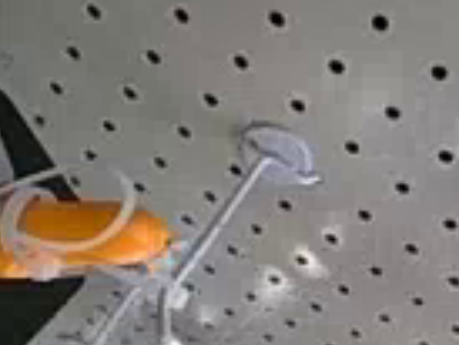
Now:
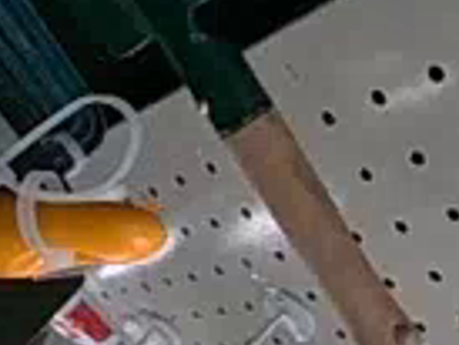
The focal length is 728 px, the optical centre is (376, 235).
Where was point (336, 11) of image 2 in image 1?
out of view
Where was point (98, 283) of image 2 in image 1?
hidden
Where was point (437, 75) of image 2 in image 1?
[98, 14]
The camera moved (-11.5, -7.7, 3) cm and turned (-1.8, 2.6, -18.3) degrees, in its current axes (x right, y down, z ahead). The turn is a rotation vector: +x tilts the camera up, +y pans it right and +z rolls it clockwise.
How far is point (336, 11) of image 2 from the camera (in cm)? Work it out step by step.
In image 1: out of view, so can't triangulate
Depth by eye ~ 26.2 cm
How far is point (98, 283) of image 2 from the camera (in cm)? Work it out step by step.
In image 1: hidden, so can't triangulate
Depth by eye ~ 51.2 cm
